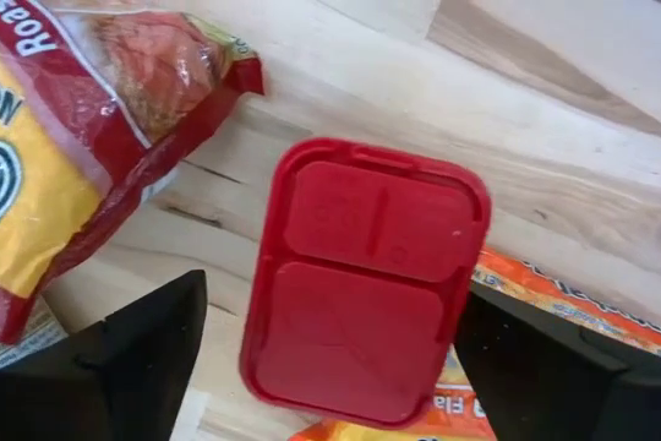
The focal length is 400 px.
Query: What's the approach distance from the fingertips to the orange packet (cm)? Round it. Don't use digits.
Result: Two centimetres
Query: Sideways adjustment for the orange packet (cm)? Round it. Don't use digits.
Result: Right by six centimetres
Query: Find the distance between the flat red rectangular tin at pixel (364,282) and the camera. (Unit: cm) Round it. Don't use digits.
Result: Nine centimetres
